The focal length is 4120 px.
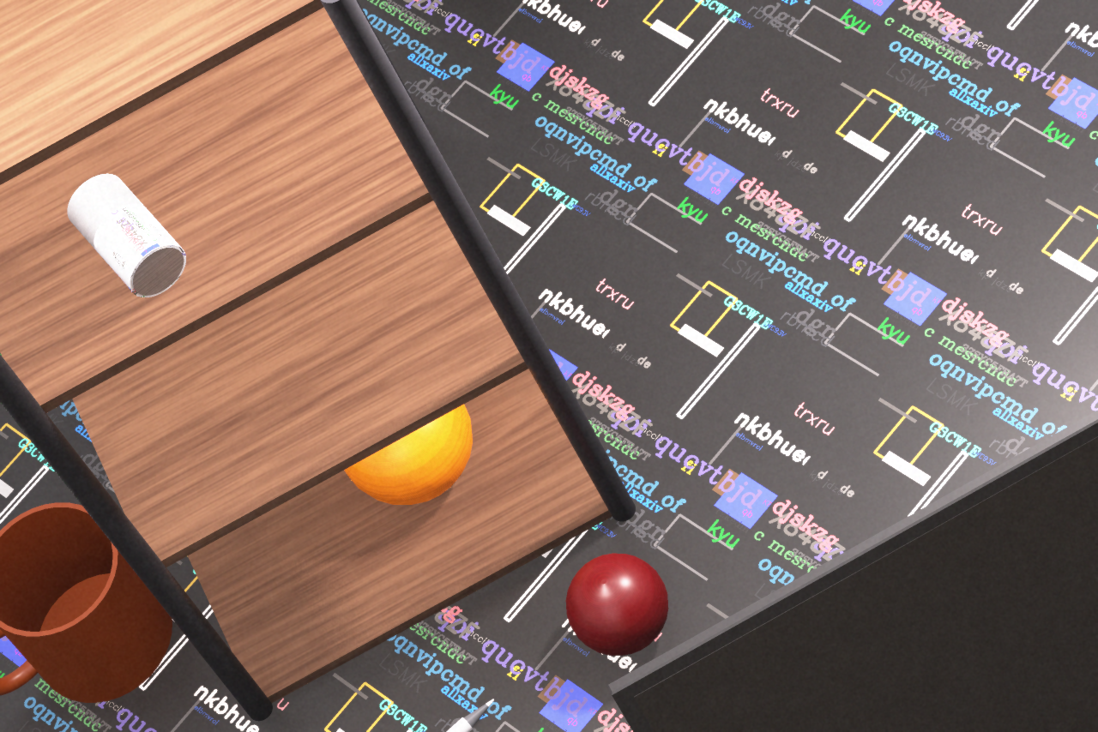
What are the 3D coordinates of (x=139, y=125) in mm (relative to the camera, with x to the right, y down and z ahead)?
(-211, -124, 2120)

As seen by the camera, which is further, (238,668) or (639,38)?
(639,38)

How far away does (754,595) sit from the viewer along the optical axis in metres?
2.290

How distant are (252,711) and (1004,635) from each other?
18.26 inches

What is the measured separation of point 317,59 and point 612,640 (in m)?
0.373

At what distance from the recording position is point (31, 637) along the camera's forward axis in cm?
230.3

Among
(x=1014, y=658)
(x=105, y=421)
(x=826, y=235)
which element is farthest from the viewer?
(x=826, y=235)

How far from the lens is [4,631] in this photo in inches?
91.08

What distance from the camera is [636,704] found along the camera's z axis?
6.720 ft

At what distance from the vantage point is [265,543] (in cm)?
238.6

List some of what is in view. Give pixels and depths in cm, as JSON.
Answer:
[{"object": "battery", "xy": [126, 235], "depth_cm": 204.6}]

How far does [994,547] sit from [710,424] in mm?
322

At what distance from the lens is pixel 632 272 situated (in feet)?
7.936

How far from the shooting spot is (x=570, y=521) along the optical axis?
2337 millimetres

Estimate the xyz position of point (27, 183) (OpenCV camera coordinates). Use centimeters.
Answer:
(-26.9, -9.4, 212.2)

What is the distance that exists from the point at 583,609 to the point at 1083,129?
41.5cm

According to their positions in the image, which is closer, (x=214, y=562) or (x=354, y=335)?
(x=354, y=335)

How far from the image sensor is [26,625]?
2.385 meters
